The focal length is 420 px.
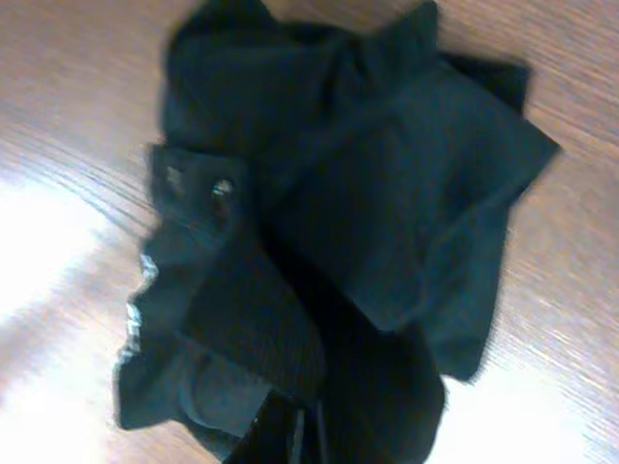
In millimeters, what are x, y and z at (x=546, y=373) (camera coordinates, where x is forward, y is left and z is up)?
(231, -131, -78)

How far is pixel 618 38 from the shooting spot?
209 mm

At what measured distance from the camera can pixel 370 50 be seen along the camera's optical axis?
0.229 m

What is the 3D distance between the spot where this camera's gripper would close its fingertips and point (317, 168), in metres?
0.162

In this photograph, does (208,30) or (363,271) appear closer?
(363,271)

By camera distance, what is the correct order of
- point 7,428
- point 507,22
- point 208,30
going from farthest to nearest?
point 7,428 → point 208,30 → point 507,22

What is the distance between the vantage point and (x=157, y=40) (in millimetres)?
271

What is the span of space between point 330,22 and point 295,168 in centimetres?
8.8

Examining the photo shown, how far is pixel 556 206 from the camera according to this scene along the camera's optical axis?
0.223 metres

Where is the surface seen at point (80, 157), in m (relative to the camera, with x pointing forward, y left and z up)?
(0.293, 0.162, 0.052)

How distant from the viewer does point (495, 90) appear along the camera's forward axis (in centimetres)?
22.0

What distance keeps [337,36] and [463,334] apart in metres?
0.183

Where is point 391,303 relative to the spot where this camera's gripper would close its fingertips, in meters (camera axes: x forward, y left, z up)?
(0.138, -0.046, -0.005)

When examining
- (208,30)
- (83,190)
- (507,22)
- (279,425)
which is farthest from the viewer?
(83,190)

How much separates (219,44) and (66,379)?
0.876 ft

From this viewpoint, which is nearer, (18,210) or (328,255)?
(328,255)

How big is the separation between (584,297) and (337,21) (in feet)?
0.676

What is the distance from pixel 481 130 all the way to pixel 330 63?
0.295 feet

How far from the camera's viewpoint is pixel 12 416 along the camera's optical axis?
1.084ft

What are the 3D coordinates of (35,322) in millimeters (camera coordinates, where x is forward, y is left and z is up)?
(316, 209, -69)

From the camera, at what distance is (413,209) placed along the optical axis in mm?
230

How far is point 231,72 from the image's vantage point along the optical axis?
0.247 meters

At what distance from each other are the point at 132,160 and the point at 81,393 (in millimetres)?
180

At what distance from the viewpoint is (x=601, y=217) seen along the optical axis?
218 mm

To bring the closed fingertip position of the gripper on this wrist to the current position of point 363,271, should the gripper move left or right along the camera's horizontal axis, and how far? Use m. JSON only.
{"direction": "right", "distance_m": 0.030}

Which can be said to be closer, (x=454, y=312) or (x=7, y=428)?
(x=454, y=312)

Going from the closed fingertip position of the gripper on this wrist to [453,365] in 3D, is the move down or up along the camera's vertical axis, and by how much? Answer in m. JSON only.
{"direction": "down", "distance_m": 0.042}
